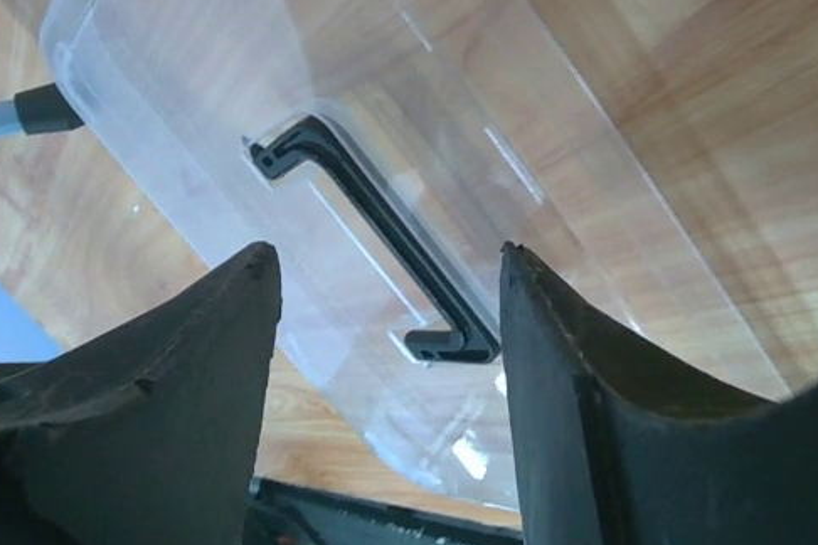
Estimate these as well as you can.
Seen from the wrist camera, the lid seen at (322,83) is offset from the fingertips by 1.9 centimeters left.
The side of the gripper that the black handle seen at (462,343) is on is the right.
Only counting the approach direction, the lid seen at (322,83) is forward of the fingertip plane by 6.2 centimeters.
